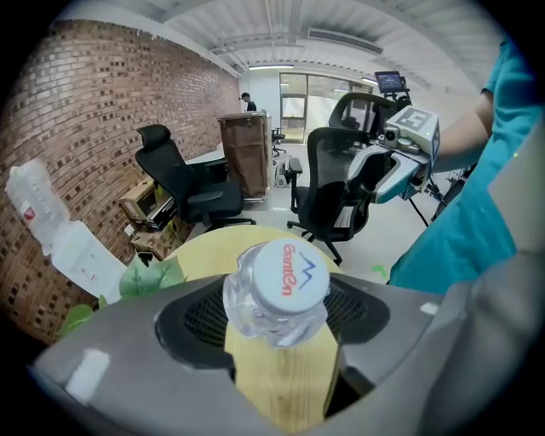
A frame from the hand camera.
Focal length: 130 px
(1) Depth estimate for the spot at (169,242), please. (in mm) Just the number.
Solution: 1076
(2) How far from the spot at (163,253) is the spot at (161,251) (mm)? Just the number.
Solution: 37
(3) what is distance of the spot at (161,251) to the camera
(in mm) Just the number.
Solution: 979
(4) Depth reading at the spot at (163,253) (mm)? Just the number.
Solution: 1008
